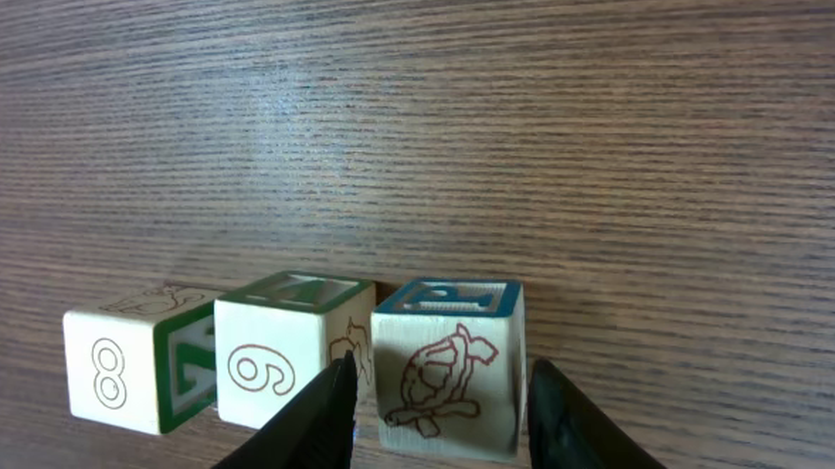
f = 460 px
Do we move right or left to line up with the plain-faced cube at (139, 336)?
Left.

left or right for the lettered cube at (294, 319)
Left.

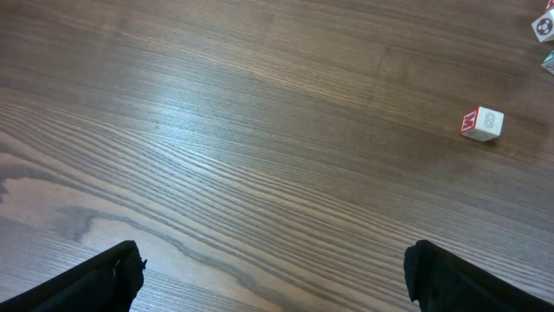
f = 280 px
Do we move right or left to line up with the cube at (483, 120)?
Right.

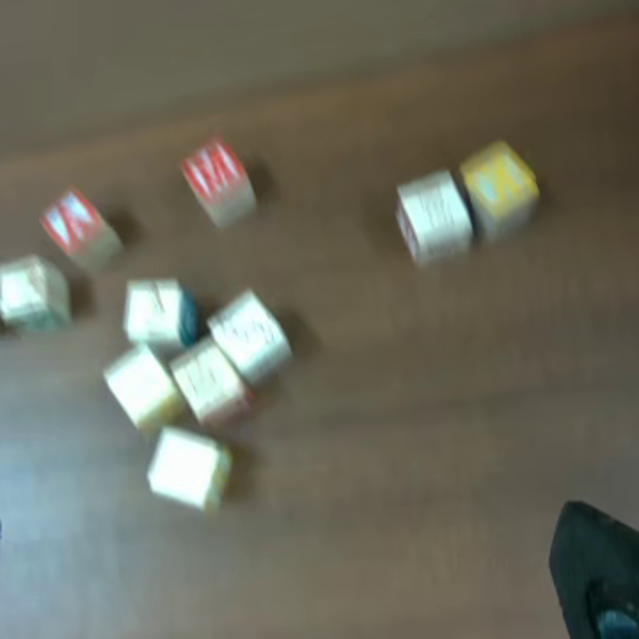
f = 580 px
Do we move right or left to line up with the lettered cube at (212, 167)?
Left.

